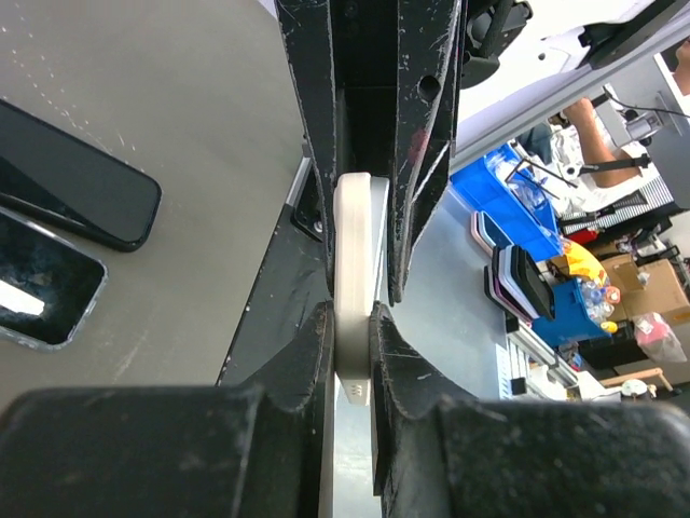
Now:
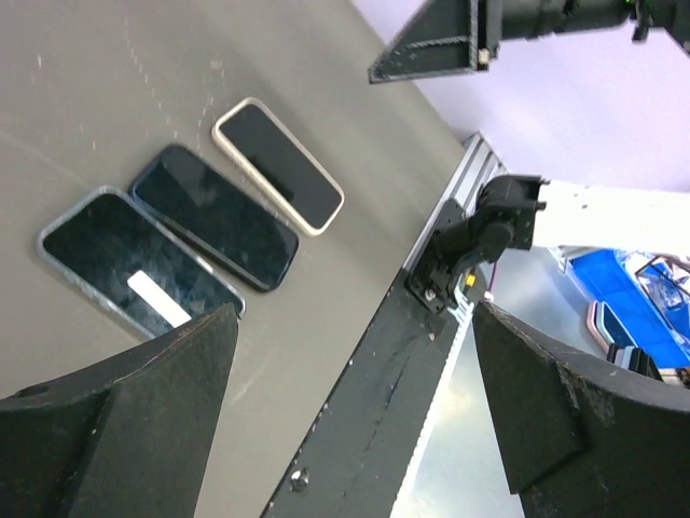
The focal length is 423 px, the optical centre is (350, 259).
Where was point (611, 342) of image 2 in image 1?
[493, 245]
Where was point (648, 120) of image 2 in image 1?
hidden
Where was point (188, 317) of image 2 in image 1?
[31, 298]
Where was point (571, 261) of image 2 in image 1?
[450, 178]
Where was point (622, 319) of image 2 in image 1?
[500, 224]
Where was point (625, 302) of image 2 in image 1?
[501, 208]
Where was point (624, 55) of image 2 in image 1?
out of view
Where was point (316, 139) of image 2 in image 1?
[160, 73]
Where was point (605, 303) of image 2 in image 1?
[484, 212]
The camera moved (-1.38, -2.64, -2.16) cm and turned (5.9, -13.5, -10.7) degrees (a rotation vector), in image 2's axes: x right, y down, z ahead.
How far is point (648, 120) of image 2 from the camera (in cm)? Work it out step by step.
In image 1: hidden, so can't triangulate
Depth ≈ 65.4 cm
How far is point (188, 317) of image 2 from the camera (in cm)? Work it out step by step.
In image 1: (31, 298)
Lens distortion: small
With the camera's turn undone = (31, 298) rotated by (-5.9, 13.5, 10.7) degrees = (159, 290)
Parallax in x = 159 - 188 = -29 px
Pixels from centre = 159 - 350 = -191 px
Depth = (focal length * move right - pixels from centre * move ahead) / parallax = (423 * (-1.38) - (-191) * (-2.16)) / (-29) = (-583.74 - 412.56) / (-29) = -996.3 / (-29) = 34.4 cm
